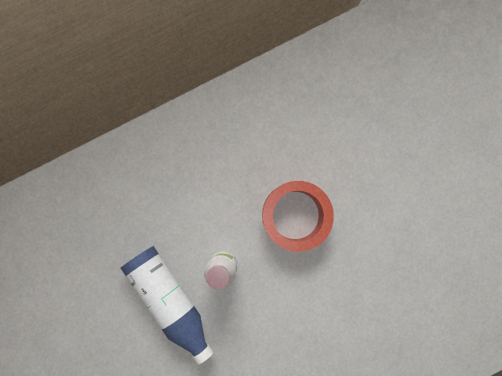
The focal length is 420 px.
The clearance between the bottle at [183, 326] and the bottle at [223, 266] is 5 cm.
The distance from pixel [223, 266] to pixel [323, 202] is 18 cm.
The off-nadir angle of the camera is 2 deg.
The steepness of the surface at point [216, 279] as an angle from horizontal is 0 deg.
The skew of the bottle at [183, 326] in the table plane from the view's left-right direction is 55 deg.
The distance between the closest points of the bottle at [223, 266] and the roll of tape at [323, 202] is 6 cm.
